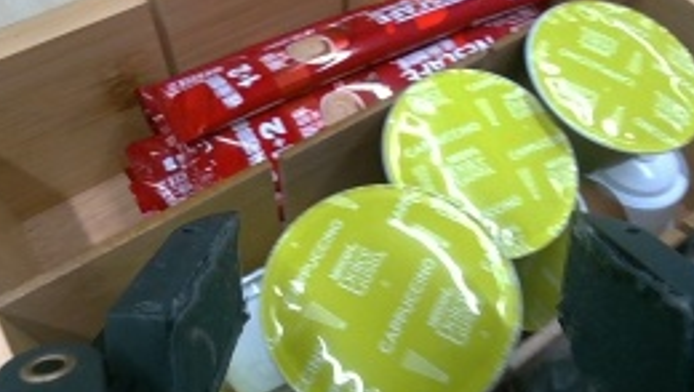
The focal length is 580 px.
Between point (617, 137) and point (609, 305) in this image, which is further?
point (617, 137)

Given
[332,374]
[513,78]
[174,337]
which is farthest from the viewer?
[513,78]

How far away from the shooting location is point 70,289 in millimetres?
129

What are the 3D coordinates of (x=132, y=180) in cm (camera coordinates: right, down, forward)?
(-7.6, -0.6, 20.7)

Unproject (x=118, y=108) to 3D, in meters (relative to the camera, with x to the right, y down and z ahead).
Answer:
(-0.075, -0.029, 0.192)

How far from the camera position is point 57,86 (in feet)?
0.564

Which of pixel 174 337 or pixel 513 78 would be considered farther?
pixel 513 78

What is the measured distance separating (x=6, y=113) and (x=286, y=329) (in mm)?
113

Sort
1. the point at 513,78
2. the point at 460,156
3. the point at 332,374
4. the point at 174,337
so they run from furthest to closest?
the point at 513,78 → the point at 460,156 → the point at 332,374 → the point at 174,337

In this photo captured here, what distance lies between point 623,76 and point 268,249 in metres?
0.110

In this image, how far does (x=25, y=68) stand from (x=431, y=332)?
0.132 metres

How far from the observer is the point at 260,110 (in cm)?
17.3

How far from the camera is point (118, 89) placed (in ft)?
0.612

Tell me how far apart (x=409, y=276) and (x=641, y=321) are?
0.164 feet

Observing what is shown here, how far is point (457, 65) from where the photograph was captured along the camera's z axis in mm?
160

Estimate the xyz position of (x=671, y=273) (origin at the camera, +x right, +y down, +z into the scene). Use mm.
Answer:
(42, 10, 75)

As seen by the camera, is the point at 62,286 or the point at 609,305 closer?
the point at 609,305

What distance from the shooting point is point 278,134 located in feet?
0.572

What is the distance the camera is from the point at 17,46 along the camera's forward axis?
0.158 m

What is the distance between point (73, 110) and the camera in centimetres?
18.2

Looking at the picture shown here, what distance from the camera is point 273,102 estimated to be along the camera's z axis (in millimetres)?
173

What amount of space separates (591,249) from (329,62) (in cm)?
11.1

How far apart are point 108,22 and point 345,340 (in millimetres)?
116
